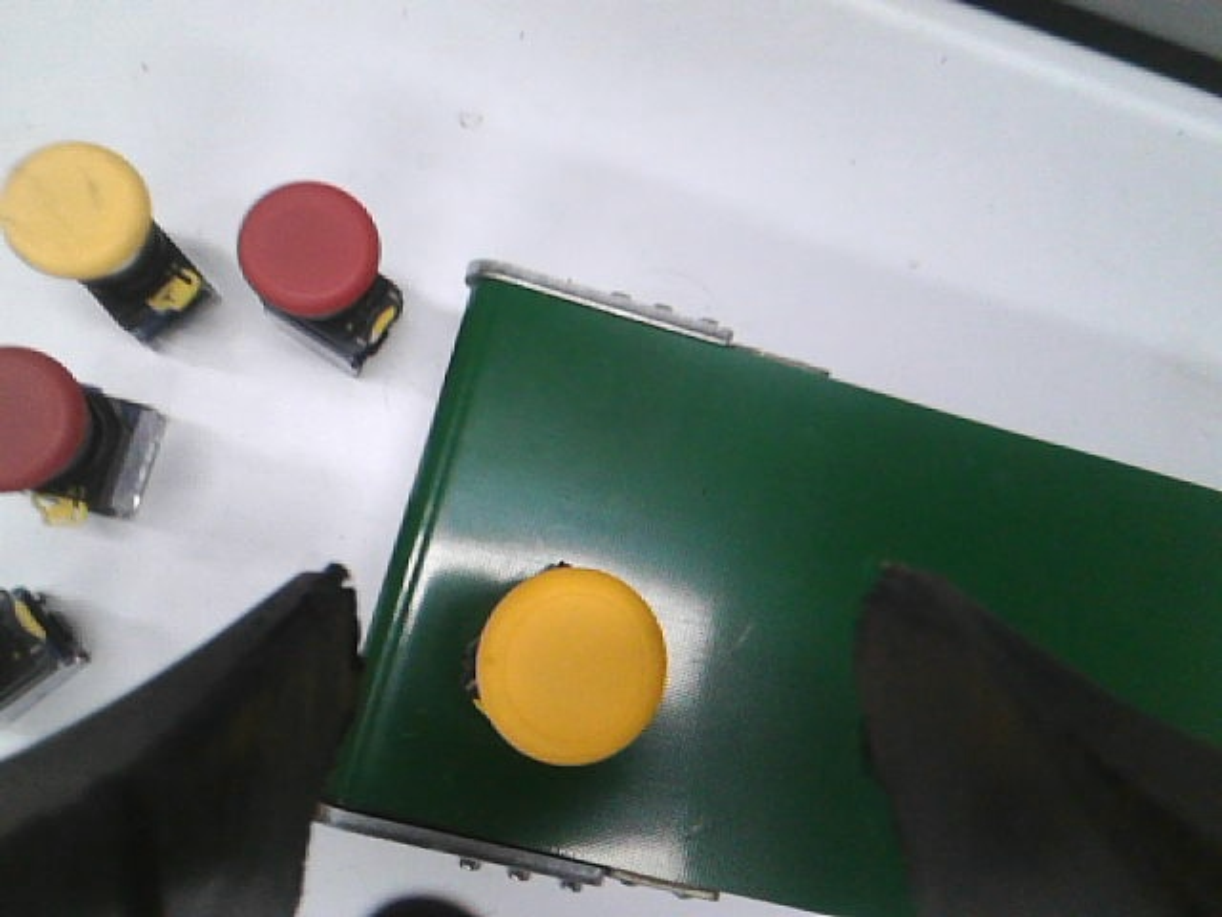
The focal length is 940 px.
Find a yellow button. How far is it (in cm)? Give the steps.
Location: (569, 660)
Endpoints: (570, 568), (570, 765)
Size in pixels = 765 − 568 = 197 px
Physical size ≈ 3.7 cm
Depth = focal length × physical size ÷ size in pixels = 940 × 3.7 ÷ 197 = 17.7 cm
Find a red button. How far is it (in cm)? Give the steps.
Location: (308, 239)
Endpoints: (260, 199), (357, 296)
Size in pixels = √((357 − 260)² + (296 − 199)²) = 137 px
Physical size ≈ 3.8 cm
Depth = focal length × physical size ÷ size in pixels = 940 × 3.8 ÷ 137 = 26.1 cm
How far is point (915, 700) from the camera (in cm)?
10.6
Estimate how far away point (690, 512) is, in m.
0.27
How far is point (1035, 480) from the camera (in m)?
0.29
